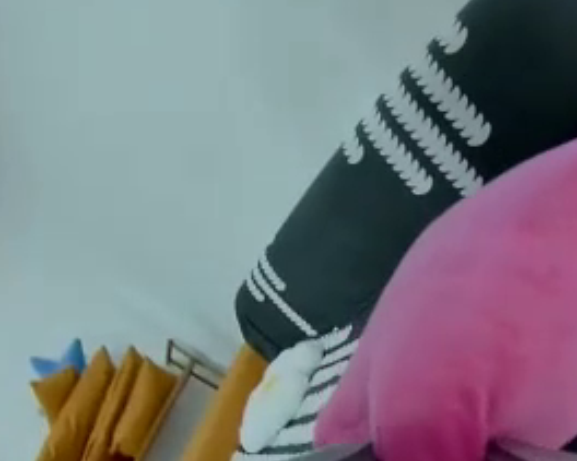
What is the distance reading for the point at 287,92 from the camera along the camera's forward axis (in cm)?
68.2

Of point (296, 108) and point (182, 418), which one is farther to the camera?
point (182, 418)

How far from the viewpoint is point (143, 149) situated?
39.55 inches

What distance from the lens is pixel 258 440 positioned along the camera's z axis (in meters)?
0.768

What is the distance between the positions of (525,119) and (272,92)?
496 mm

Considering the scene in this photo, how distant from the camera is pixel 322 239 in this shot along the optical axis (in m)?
0.761

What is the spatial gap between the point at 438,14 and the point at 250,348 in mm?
1081

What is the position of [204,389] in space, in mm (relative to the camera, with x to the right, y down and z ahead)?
(-451, 751, 1595)

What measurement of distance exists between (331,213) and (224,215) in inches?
15.53

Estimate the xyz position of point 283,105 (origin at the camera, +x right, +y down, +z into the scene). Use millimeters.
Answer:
(-20, -257, 705)

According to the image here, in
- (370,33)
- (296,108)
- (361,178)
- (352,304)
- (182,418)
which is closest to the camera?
(370,33)

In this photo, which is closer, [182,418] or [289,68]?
[289,68]

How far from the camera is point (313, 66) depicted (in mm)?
621

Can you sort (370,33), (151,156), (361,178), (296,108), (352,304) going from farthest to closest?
(151,156) > (352,304) > (296,108) > (361,178) > (370,33)

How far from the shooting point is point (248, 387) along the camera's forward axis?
3.454 ft

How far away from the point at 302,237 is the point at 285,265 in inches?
4.94

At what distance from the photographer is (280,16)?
0.597 meters

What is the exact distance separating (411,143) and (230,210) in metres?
0.585

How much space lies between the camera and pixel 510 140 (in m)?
0.402

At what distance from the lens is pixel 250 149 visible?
0.817 m

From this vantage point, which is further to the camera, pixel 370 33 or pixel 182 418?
pixel 182 418

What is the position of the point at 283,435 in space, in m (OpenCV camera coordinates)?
(-0.043, 0.462, 0.699)

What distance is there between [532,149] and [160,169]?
0.952m
